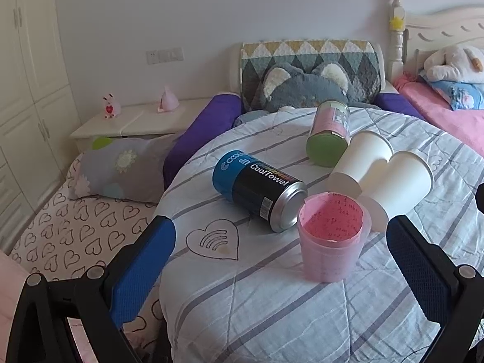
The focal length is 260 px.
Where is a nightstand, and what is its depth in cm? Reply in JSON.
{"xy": [138, 120], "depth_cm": 130.1}
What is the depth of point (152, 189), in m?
0.948
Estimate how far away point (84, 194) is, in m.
0.973
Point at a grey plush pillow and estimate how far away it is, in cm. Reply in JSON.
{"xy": [117, 167], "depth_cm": 98.5}
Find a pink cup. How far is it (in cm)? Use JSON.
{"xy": [334, 225], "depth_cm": 25.9}
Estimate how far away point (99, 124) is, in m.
1.315
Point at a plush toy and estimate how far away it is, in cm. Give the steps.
Pixel: (285, 87)
Opposite edges: (260, 89), (348, 79)
Size in the image = √((348 − 260)² + (89 − 79)²) = 89 px
Real size ≈ 39.3 cm
Depth = focal length × real size / size in the image = 260 × 39.3 / 89 = 114.8 cm
